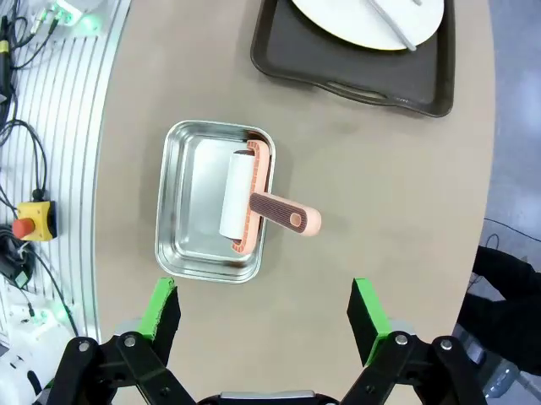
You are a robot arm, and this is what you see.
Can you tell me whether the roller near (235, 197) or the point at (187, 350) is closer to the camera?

The roller near (235, 197)

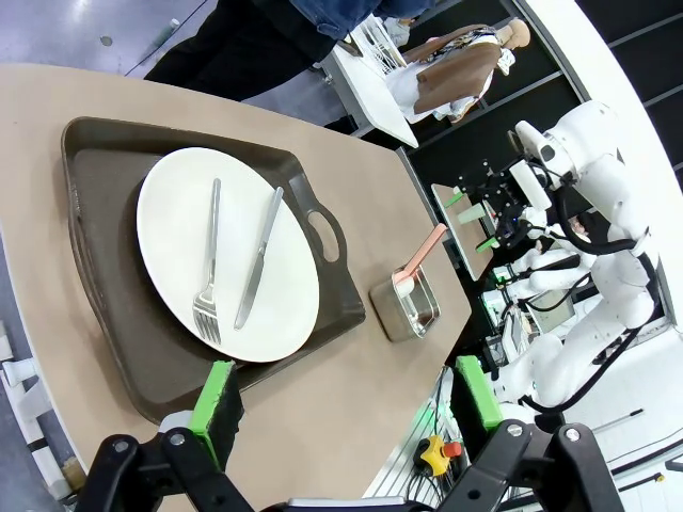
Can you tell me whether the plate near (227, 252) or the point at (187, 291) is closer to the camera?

The point at (187, 291)

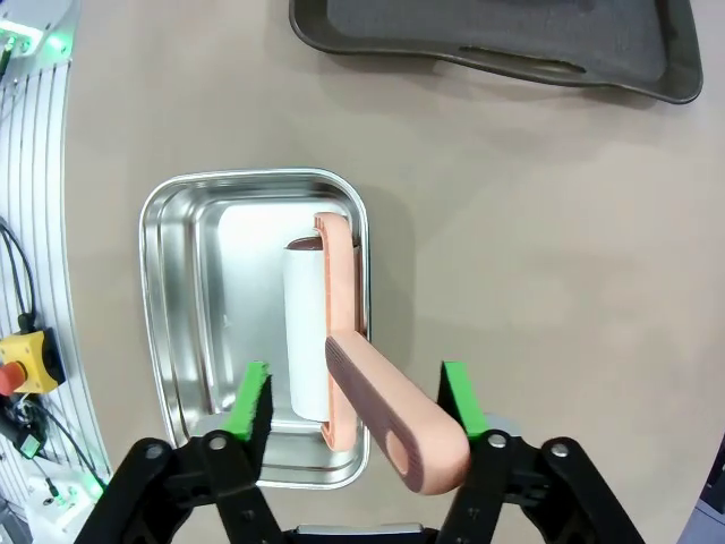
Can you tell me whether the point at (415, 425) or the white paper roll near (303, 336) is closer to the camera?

The point at (415, 425)

